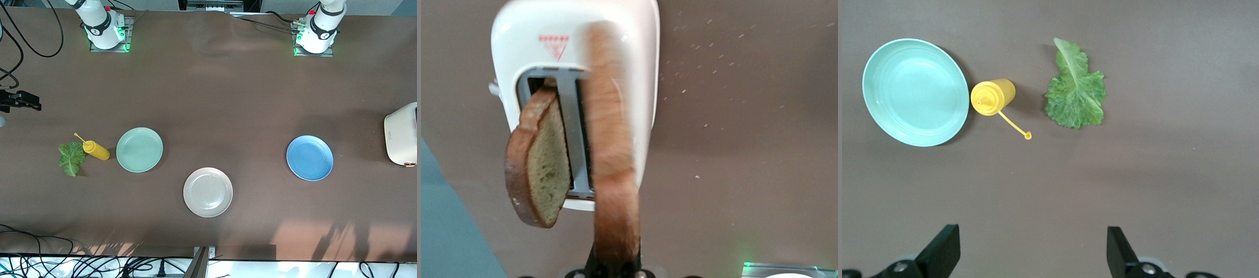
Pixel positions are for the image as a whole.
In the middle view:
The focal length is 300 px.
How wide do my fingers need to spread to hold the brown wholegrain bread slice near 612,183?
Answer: 1.9 centimeters
